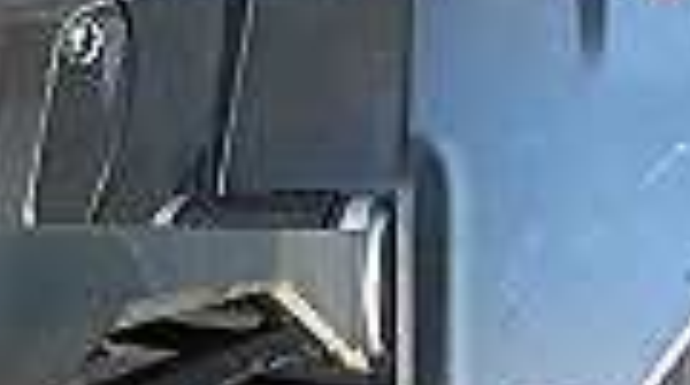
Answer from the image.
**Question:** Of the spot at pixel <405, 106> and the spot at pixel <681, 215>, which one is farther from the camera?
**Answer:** The spot at pixel <405, 106>

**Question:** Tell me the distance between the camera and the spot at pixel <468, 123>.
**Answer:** About 41.9 centimetres

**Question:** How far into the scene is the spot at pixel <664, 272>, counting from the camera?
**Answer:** About 37.6 centimetres

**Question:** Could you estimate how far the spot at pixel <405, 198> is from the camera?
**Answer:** About 41.3 centimetres

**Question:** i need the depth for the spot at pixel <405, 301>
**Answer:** About 39.4 centimetres

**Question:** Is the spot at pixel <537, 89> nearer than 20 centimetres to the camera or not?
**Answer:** No

